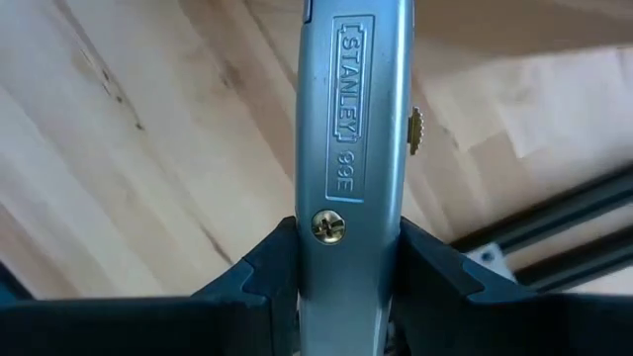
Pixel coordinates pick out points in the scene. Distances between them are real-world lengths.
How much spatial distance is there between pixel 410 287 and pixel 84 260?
0.36 meters

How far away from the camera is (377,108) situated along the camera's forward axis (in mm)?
81

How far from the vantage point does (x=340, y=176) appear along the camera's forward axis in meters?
0.09

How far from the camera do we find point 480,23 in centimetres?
23.4

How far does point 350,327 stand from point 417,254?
33 mm

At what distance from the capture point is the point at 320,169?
0.09 metres

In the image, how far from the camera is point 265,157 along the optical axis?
0.28 m

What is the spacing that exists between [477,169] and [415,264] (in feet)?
0.72

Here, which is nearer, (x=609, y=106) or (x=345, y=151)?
(x=345, y=151)

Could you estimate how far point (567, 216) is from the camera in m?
0.26

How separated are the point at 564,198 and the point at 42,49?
0.45 m

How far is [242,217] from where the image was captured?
0.30 meters

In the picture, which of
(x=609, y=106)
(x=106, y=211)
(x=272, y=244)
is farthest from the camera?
(x=106, y=211)

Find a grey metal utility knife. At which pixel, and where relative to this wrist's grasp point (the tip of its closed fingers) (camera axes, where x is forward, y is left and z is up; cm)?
(352, 129), offset (-2.5, 0.1, 3.2)

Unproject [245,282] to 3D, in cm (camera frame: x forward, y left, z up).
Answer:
(6.3, 1.4, -2.0)

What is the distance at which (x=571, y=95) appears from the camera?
244 mm

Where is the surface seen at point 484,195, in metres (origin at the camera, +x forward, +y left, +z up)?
(0.274, -0.143, -0.014)

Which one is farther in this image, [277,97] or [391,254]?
[277,97]
